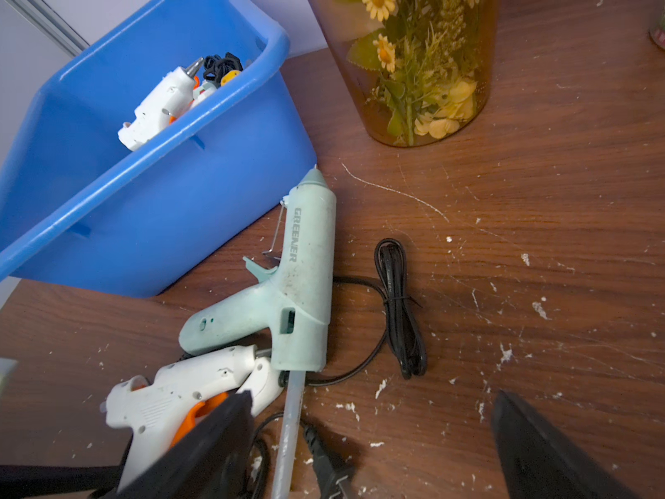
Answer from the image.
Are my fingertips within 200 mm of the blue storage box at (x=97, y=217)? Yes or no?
no
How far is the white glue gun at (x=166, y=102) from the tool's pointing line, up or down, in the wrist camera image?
up: 87 mm
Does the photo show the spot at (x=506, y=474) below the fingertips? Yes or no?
yes
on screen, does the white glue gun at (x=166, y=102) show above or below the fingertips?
above
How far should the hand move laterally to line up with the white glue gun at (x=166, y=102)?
left: 227 mm
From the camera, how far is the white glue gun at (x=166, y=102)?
312 mm
